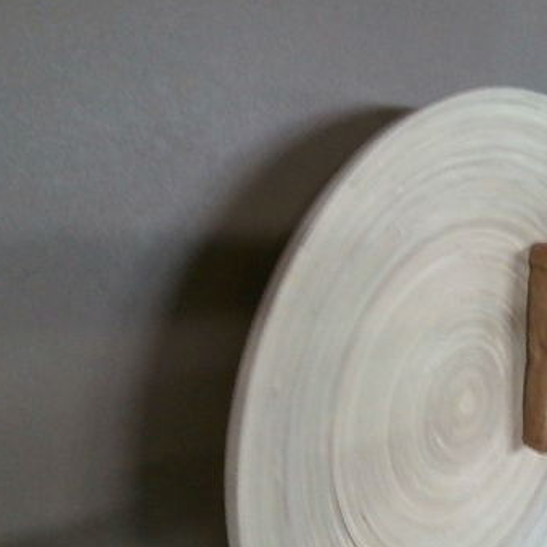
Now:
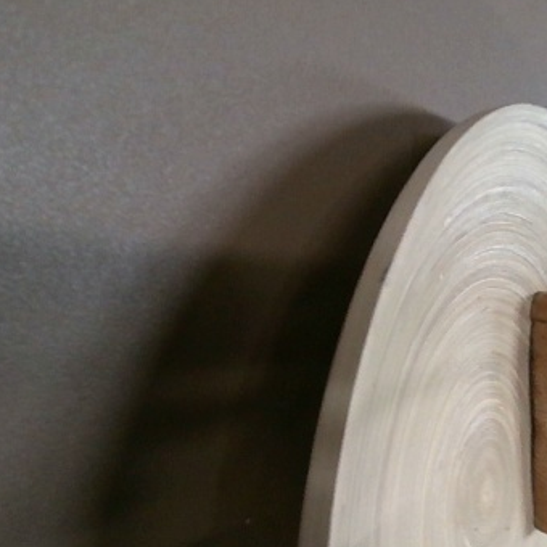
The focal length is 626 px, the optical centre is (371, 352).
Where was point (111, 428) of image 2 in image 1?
[143, 330]
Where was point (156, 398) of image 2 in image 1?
[172, 312]
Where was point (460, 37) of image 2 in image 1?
[423, 23]
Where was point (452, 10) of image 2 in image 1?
[412, 3]
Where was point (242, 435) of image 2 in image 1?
[239, 339]
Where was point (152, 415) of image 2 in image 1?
[170, 323]
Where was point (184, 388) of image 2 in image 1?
[191, 306]
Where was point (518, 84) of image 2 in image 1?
[500, 47]
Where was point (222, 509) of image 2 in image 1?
[228, 388]
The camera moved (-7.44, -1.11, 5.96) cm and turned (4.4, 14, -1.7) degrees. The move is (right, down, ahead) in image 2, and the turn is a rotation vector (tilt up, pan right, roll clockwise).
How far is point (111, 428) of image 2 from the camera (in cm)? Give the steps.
In image 1: (143, 330)
Lens distortion: small
Without the rotation = (143, 330) rotated by (-4.4, -14, 1.7) degrees = (-51, 368)
Shift in x = -51 - 111 = -162 px
Pixels from centre = -51 - 371 = -422 px
Depth = (focal length · move right - pixels from centre · move ahead) / shift = (626 · (-7.44) - (-422) · 5.96) / (-162) = (-4657.44 - (-2515.12)) / (-162) = -2142.32 / (-162) = 13.2 cm
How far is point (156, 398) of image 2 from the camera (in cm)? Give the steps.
In image 1: (172, 312)
Lens distortion: small
Without the rotation = (172, 312) rotated by (-4.4, -14, 1.7) degrees = (-13, 349)
Shift in x = -13 - 156 = -169 px
Pixels from centre = -13 - 371 = -384 px
Depth = (focal length · move right - pixels from centre · move ahead) / shift = (626 · (-7.44) - (-384) · 5.96) / (-169) = (-4657.44 - (-2288.64)) / (-169) = -2368.8 / (-169) = 14.0 cm
